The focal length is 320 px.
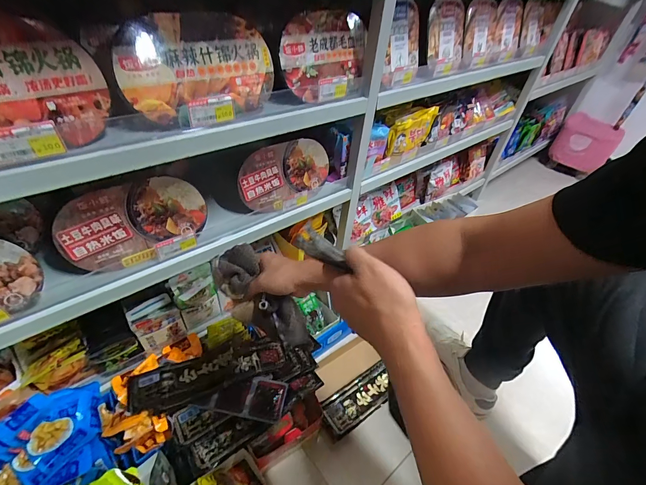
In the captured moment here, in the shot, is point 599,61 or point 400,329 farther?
point 599,61

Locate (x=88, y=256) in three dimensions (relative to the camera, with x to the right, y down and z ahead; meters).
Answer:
(-0.364, 0.021, 0.492)

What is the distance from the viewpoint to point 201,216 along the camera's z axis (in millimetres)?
588

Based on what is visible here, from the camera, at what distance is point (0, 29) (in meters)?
0.30

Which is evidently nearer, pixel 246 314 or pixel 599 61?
pixel 246 314

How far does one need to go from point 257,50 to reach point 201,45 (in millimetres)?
83

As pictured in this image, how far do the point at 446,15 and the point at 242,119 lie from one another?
1.411ft

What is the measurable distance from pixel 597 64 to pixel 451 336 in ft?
3.64

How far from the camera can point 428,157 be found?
905mm

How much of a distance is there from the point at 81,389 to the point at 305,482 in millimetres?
475

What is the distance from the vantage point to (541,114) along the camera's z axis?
1.26 meters

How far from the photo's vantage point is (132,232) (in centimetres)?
52.1

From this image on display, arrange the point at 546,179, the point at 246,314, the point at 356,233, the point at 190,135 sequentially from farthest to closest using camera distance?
the point at 546,179 > the point at 356,233 > the point at 246,314 > the point at 190,135

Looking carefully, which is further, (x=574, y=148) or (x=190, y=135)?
(x=574, y=148)

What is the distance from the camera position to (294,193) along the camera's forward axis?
27.83 inches

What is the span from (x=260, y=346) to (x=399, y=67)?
0.65m

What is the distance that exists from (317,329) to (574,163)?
4.181 feet

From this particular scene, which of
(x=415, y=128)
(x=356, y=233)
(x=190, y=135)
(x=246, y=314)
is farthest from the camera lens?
(x=356, y=233)

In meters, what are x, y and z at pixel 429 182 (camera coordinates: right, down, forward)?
(0.367, -0.208, 1.088)

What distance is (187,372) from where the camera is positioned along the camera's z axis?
25.44 inches

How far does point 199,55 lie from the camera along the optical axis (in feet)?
1.39

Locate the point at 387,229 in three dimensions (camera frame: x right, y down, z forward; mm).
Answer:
(209, -42, 1023)

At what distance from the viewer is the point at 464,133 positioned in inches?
37.07
